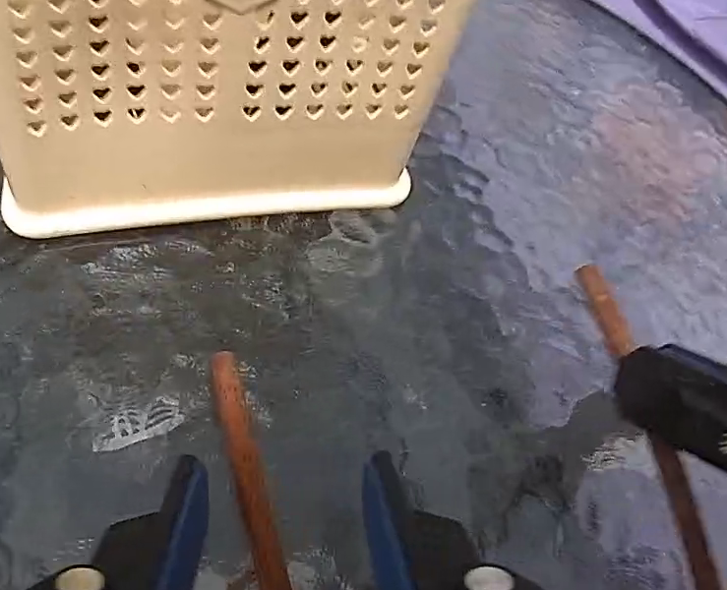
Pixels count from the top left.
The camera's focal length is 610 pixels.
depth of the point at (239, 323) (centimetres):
15.9
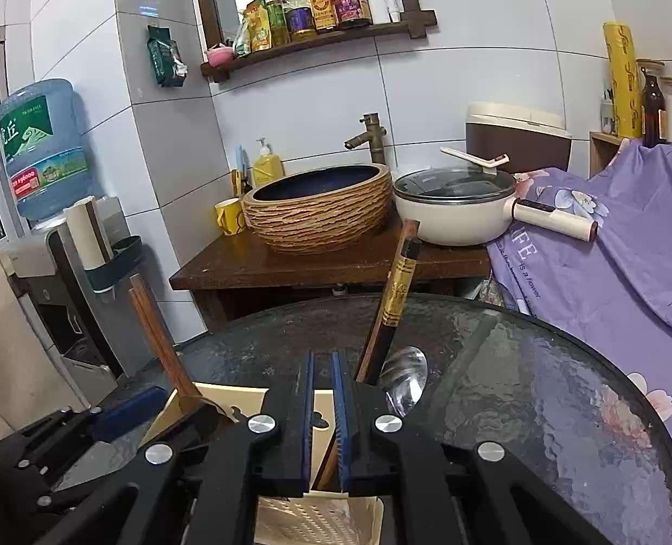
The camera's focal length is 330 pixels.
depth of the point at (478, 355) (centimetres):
40.0
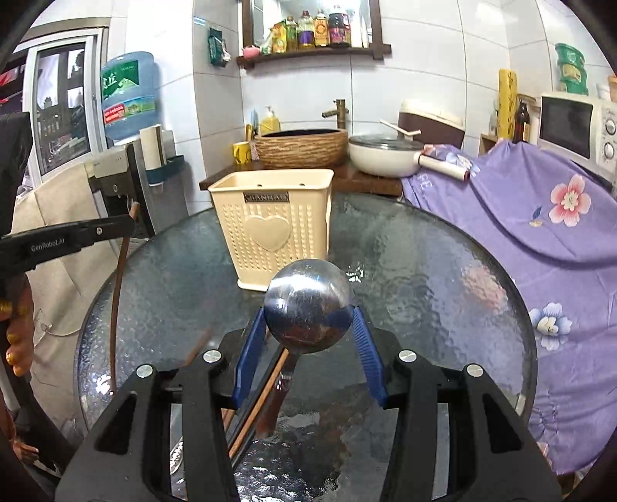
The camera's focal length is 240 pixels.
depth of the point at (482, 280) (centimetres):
31.7
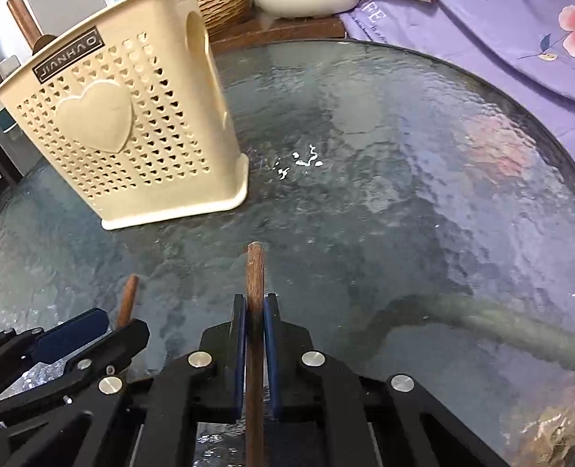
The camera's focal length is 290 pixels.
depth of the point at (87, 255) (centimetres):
20.5
